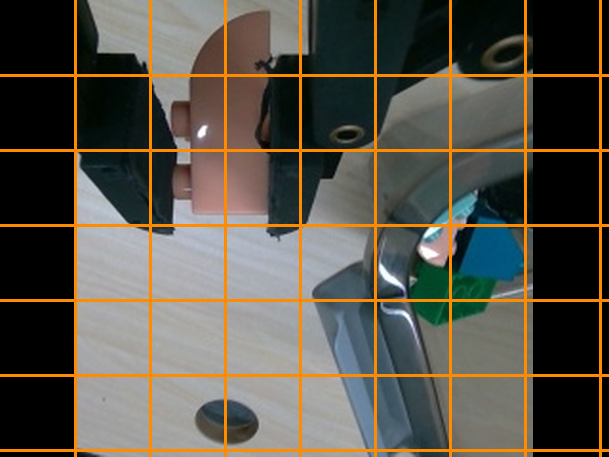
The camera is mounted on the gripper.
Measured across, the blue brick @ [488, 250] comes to 3 centimetres.
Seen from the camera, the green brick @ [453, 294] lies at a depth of 22 centimetres.
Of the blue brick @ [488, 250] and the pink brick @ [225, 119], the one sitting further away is the blue brick.
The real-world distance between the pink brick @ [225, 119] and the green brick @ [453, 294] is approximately 18 centimetres.
